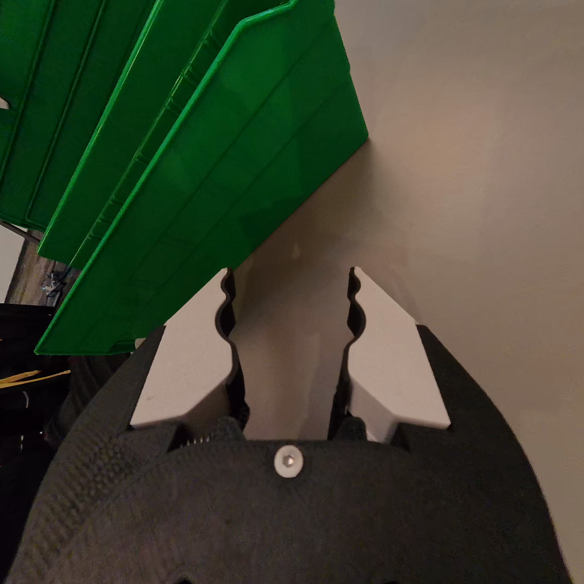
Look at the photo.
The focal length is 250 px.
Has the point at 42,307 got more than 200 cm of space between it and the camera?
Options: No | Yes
No
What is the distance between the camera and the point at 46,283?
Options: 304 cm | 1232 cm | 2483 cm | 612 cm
304 cm
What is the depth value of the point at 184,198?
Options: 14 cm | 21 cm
14 cm
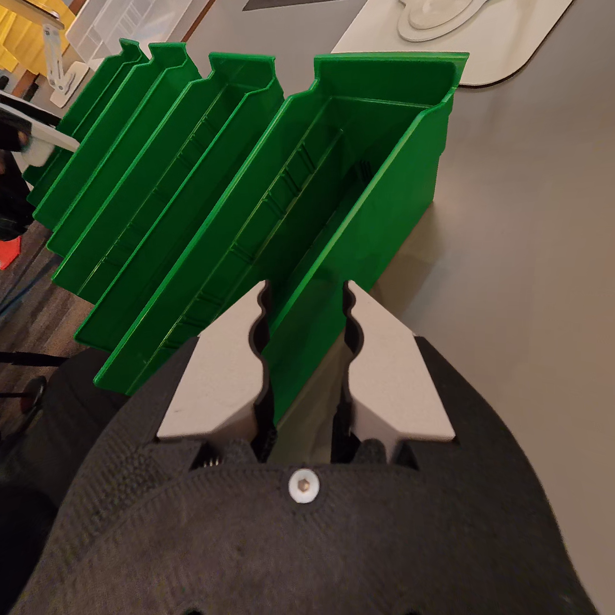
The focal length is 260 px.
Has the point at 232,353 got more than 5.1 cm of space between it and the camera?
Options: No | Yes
Yes
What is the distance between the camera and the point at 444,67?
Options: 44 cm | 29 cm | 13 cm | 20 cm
13 cm
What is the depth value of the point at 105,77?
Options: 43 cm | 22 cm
43 cm
